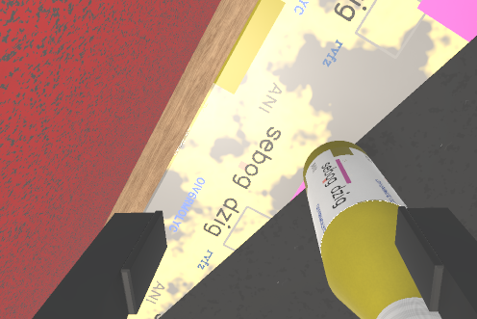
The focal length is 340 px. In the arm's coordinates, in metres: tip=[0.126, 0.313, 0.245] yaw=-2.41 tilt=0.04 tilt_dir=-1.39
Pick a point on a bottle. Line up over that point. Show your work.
Bottle: at (374, 263)
Where the gripper would land: (272, 109)
Offset right in the image ≈ 0.042 m
Offset up in the image ≈ -0.037 m
Image right, in the arm's axes = (cos(yaw), sin(yaw)) = (cos(-2.41), sin(-2.41)) = (-0.744, -0.668)
Image up, in the arm's axes = (-sin(yaw), cos(yaw)) = (0.668, -0.744)
Move = offset right × image right + offset up × image up = 0.042 × (-0.744, -0.668) + (-0.037) × (0.668, -0.744) = (-0.056, -0.001) m
Goal = tip + move = (0.126, 0.313) + (-0.056, -0.001) = (0.070, 0.312) m
Distance to move = √((-0.056)² + (-0.001)²) = 0.056 m
Lined up already (within 0.02 m)? 0.056 ≥ 0.02, so no
